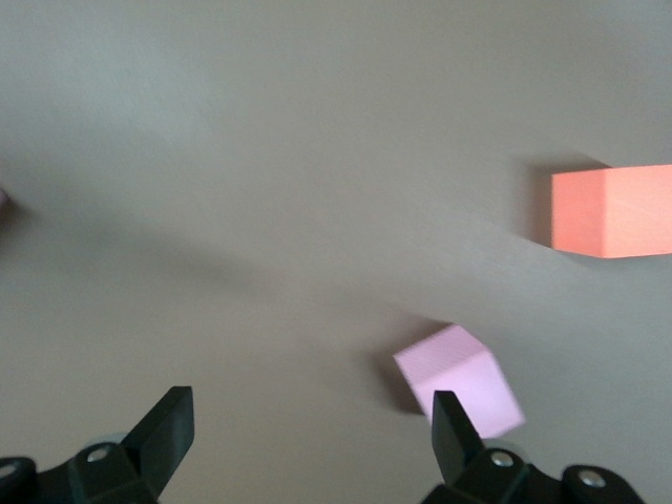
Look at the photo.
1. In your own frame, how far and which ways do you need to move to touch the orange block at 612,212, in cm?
Along the gripper's own axes, the orange block at 612,212 is offset from the fingertips by 19.8 centimeters right, 8.2 centimeters up and 12.0 centimeters forward.
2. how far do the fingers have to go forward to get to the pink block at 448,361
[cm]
The fingertips would come level with the pink block at 448,361 after a forward move of 12.7 centimeters.
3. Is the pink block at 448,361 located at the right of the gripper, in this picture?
Yep.
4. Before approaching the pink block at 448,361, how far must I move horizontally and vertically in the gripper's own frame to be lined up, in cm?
To center the pink block at 448,361 on the tool axis, the gripper moves 8.9 centimeters right and 2.5 centimeters down.
